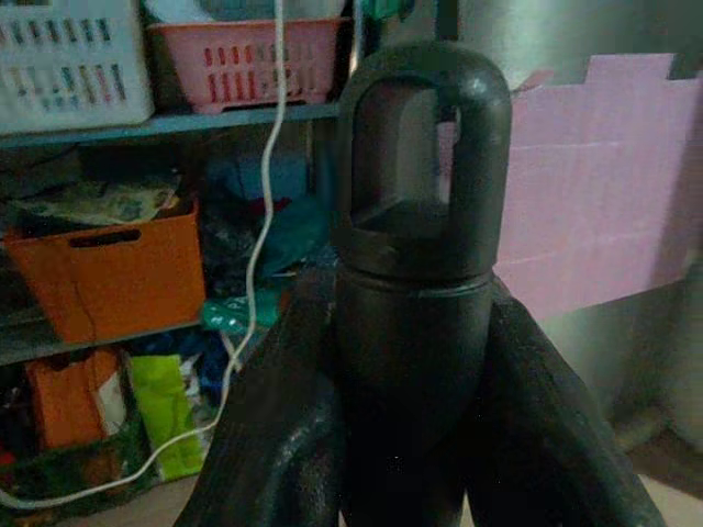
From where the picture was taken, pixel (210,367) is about 93.5 centimeters away.
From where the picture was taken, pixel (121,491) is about 94.8 centimeters away.
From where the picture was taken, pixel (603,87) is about 65.3 centimeters away.
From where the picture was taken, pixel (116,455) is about 89.0 centimeters away.
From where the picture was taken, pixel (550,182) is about 68.4 centimeters away.
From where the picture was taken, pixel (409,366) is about 6.0 centimeters away.
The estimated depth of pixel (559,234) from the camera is 73.6 centimeters.
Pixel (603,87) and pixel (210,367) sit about 87.0 centimeters from each other.
